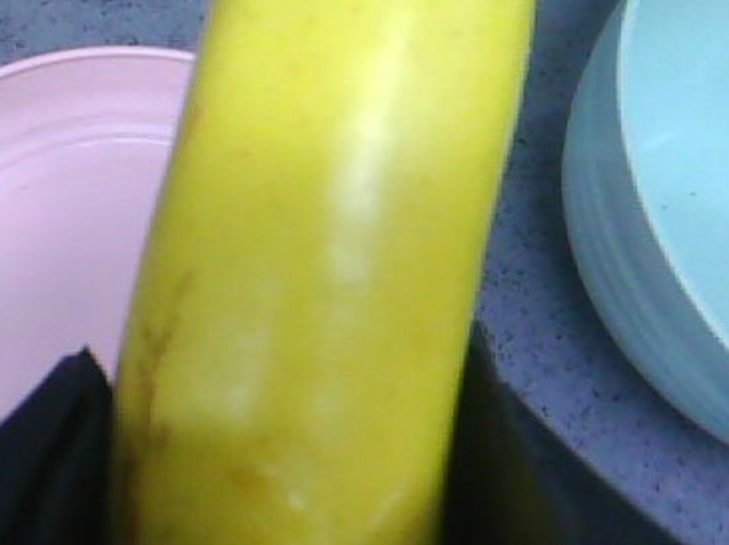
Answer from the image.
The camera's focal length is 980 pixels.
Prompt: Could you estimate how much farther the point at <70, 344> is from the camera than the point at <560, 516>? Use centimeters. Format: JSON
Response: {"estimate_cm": 19.8}

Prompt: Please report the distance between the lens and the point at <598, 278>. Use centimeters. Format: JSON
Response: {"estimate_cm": 28.7}

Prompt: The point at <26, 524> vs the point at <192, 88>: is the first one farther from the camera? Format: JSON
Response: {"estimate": false}

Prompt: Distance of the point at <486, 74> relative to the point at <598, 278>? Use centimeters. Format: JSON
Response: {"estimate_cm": 18.9}

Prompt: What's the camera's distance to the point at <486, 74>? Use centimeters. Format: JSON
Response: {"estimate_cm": 10.8}

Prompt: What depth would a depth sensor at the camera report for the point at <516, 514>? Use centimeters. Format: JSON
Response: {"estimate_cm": 9.9}

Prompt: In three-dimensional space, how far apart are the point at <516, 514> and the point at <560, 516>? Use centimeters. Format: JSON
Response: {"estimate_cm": 1.0}

